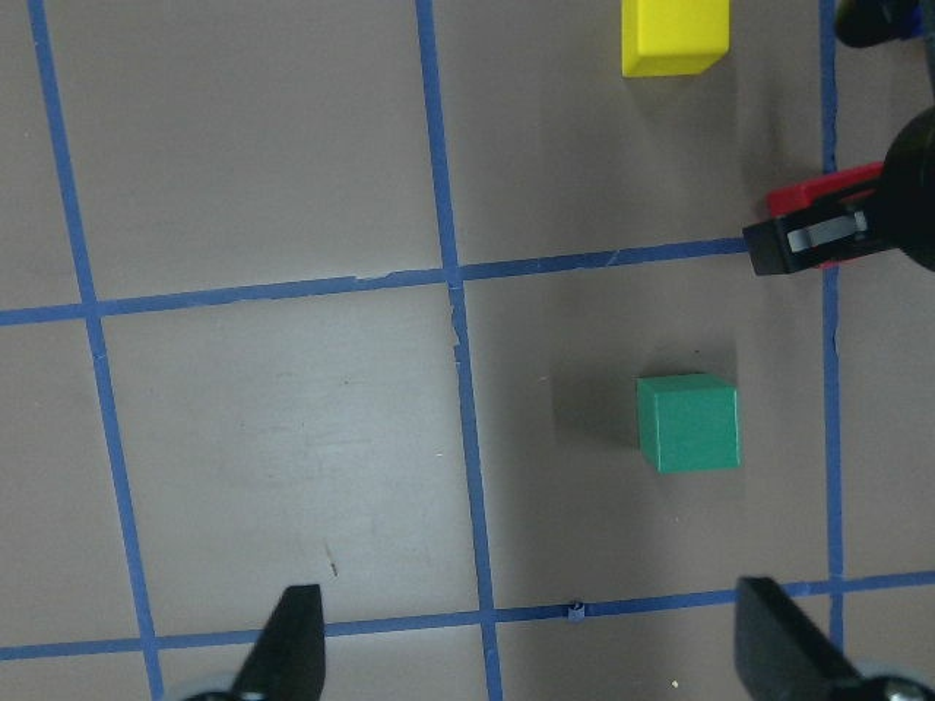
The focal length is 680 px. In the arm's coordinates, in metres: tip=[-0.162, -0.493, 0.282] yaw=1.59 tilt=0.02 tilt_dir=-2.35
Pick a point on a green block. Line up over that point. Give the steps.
Green block: at (690, 419)
Going straight down, the gripper lands at: (498, 395)
Offset right in the image ≈ 0.111 m
Offset up in the image ≈ -0.008 m
Image right, in the arm's axes = (cos(yaw), sin(yaw)) = (cos(1.59), sin(1.59)) = (-0.019, 1.000)
Image up, in the arm's axes = (-sin(yaw), cos(yaw)) = (-1.000, -0.019)
Move = offset right × image right + offset up × image up = 0.111 × (-0.019, 1.000) + (-0.008) × (-1.000, -0.019) = (0.006, 0.111) m
Goal = tip + move = (-0.162, -0.493) + (0.006, 0.111) = (-0.156, -0.382) m
Length of the move = √(0.006² + 0.111²) = 0.111 m
Lined up to begin with (within 0.02 m)? 0.111 ≥ 0.02, so no
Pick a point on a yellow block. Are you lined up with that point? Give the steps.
Yellow block: at (674, 37)
Going straight down, the gripper lands at: (498, 395)
Offset right in the image ≈ 0.097 m
Offset up in the image ≈ 0.205 m
Image right, in the arm's axes = (cos(yaw), sin(yaw)) = (cos(1.59), sin(1.59)) = (-0.019, 1.000)
Image up, in the arm's axes = (-sin(yaw), cos(yaw)) = (-1.000, -0.019)
Move = offset right × image right + offset up × image up = 0.097 × (-0.019, 1.000) + 0.205 × (-1.000, -0.019) = (-0.207, 0.093) m
Goal = tip + move = (-0.162, -0.493) + (-0.207, 0.093) = (-0.369, -0.400) m
Length of the move = √((-0.207)² + 0.093²) = 0.227 m
Lined up (within 0.02 m)? 0.227 ≥ 0.02, so no
